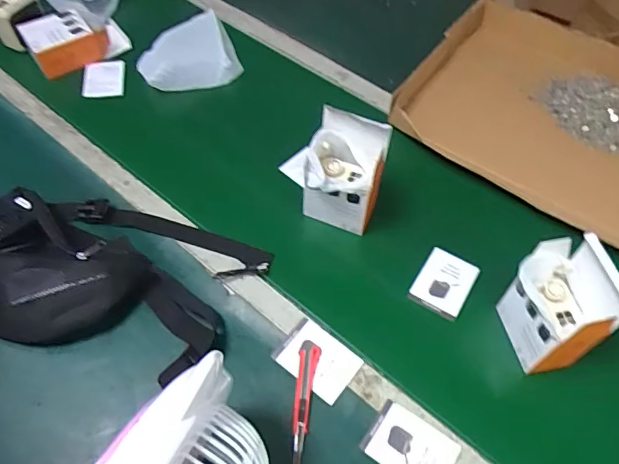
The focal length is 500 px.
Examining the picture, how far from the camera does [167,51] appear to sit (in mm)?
929

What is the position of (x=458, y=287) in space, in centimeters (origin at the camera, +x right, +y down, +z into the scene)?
(21.8, 8.2, 72.8)

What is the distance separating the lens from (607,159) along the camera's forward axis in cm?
84.2

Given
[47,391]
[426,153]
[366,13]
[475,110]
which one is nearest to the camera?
[47,391]

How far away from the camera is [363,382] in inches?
25.09

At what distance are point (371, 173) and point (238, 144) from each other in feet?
1.02

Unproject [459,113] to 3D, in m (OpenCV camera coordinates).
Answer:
(0.280, -0.223, 0.931)

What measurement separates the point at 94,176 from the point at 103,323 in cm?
28.4

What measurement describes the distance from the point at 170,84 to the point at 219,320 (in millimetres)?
497

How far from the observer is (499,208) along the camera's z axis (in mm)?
759

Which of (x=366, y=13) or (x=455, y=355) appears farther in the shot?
(x=366, y=13)

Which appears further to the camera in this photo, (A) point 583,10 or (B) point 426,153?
(A) point 583,10

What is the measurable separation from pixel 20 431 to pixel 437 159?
0.70 m

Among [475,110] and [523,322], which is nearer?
[523,322]

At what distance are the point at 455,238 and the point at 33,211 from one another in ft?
2.05

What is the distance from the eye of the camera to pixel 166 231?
76.8 centimetres

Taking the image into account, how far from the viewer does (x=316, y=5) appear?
3.826ft

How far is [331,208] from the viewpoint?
2.457ft

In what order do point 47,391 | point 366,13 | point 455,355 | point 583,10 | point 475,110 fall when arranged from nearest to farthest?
point 47,391
point 455,355
point 475,110
point 366,13
point 583,10

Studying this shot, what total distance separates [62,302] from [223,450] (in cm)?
35.7

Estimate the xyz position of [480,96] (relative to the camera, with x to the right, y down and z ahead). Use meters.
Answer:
(0.322, -0.255, 0.937)

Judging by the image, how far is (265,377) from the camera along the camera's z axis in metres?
0.64

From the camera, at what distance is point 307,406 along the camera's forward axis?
2.025 feet
